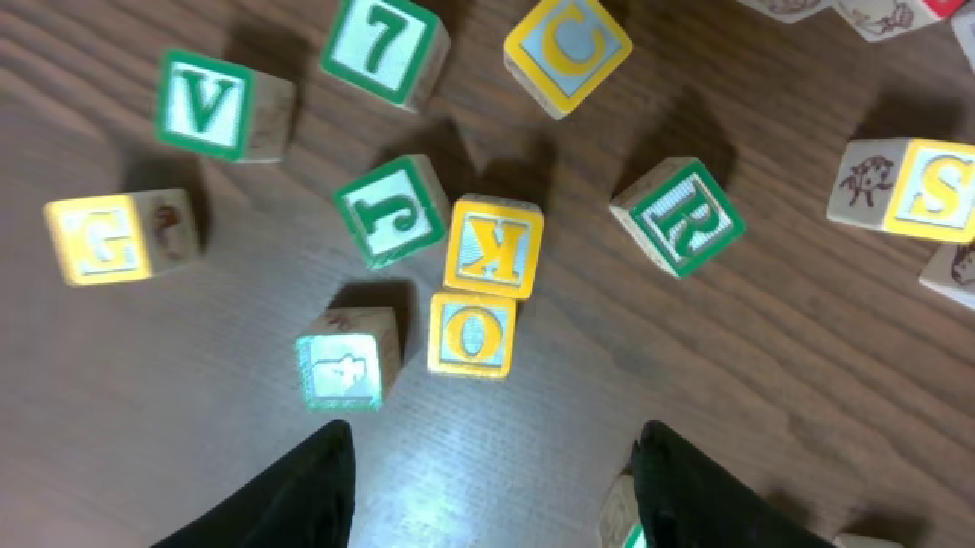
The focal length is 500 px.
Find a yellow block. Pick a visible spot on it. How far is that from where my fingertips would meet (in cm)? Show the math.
Where the fingertips would meet: at (485, 449), depth ~ 9.5 cm
Yellow block: at (933, 204), depth ~ 15.7 cm
Ahead = object depth - fingertip depth = 15.7 - 9.5 = 6.2 cm
Right of the fingertips ~ 14.3 cm
Down from the fingertips ~ -5.6 cm
Total distance = sqrt(ahead**2 + right**2 + down**2) = sqrt(6.2**2 + 14.3**2 + (-5.6)**2) = 16.6 cm
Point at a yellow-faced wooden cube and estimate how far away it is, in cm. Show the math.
Pixel: (124, 235)
Edge pixels: (118, 196), (126, 280)
Size in the image = sqrt((126 - 118)**2 + (280 - 196)**2) = 84 px
True size ~ 3.0 cm
Depth = focal length * true size / size in the image = 500 * 3.0 / 84 = 17.9 cm
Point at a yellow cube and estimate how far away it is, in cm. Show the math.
Pixel: (495, 227)
Edge pixels: (486, 293), (501, 200)
Size in the image = sqrt((501 - 486)**2 + (293 - 200)**2) = 94 px
True size ~ 3.2 cm
Depth = focal length * true size / size in the image = 500 * 3.2 / 94 = 17.0 cm
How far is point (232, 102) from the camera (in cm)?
15.9
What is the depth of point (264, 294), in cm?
20.6
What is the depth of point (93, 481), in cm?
23.2
